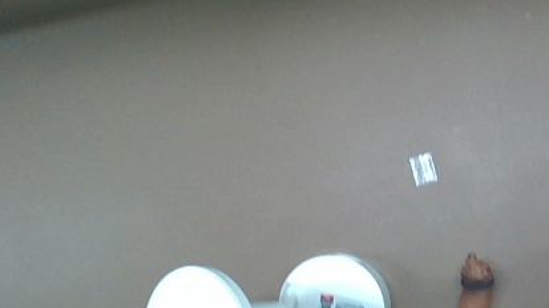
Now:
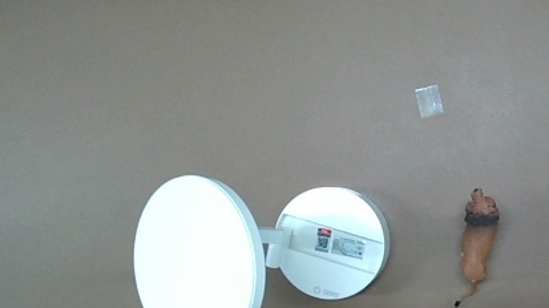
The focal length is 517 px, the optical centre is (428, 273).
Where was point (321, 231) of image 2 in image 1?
[323, 298]
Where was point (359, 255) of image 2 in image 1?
out of view
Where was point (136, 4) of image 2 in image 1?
[147, 91]
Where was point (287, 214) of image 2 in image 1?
[291, 283]
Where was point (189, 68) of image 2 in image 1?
[196, 147]
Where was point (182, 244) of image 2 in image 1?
out of view
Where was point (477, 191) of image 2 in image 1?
[471, 257]
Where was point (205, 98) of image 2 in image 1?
[211, 175]
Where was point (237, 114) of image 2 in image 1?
[241, 189]
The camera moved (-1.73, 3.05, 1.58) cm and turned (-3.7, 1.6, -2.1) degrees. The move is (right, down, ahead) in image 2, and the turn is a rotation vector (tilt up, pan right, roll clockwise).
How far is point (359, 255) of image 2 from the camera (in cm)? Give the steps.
In image 1: out of view, so can't triangulate
Depth by eye ≈ 53.7 cm
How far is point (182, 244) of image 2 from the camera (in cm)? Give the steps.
In image 1: out of view, so can't triangulate
Depth by eye ≈ 34.0 cm
